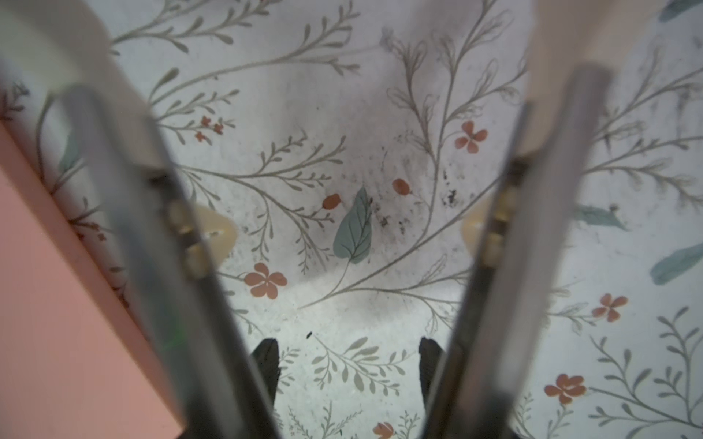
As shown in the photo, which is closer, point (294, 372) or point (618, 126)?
point (618, 126)

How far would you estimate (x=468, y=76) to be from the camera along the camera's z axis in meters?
0.095

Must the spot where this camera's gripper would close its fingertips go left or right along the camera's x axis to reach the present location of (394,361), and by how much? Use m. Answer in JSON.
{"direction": "right", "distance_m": 0.025}

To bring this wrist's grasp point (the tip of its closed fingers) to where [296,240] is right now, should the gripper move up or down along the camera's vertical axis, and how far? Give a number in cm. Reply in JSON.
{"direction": "up", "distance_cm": 3.9}

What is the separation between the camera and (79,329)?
121mm

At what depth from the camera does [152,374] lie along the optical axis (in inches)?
4.84

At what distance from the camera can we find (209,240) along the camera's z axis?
11.1 centimetres

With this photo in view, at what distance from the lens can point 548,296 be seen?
11.1 cm

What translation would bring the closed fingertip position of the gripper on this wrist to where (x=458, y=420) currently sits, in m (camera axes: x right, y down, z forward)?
(0.029, -0.001, -0.032)

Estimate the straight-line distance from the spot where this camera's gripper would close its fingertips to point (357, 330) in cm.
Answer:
2.9

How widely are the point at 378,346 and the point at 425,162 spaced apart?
0.088 metres

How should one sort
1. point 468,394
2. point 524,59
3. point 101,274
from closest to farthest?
point 468,394 < point 524,59 < point 101,274

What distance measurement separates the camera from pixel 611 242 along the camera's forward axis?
10.8 centimetres

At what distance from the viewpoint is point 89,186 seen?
0.109m

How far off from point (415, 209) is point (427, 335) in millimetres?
61

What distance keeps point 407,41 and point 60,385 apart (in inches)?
9.11

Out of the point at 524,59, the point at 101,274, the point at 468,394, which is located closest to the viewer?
the point at 468,394

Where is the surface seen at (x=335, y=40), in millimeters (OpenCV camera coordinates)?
(-5, -62, 94)

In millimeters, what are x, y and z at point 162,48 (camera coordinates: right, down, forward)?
(-73, -60, 96)

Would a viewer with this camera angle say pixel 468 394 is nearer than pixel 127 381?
Yes

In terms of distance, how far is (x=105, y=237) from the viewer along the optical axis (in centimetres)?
11.4

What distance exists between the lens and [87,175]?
108 mm

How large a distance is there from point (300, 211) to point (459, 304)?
8.6 centimetres

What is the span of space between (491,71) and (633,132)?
62 mm

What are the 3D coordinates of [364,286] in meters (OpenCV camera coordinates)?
(0.007, 0.033, 0.117)

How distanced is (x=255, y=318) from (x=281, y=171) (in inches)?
2.78

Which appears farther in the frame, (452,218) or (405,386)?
(405,386)
